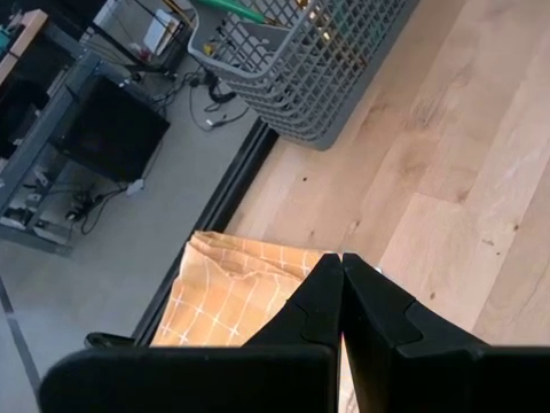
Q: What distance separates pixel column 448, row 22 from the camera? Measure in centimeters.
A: 40.1 centimeters
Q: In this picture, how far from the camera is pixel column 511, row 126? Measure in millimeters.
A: 311 millimeters
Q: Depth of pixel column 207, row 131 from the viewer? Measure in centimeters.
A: 213.3 centimeters
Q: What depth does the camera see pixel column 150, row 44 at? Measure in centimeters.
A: 276.3 centimeters
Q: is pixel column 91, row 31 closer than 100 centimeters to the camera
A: No
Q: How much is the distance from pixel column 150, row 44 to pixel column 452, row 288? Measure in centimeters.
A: 295.9 centimeters
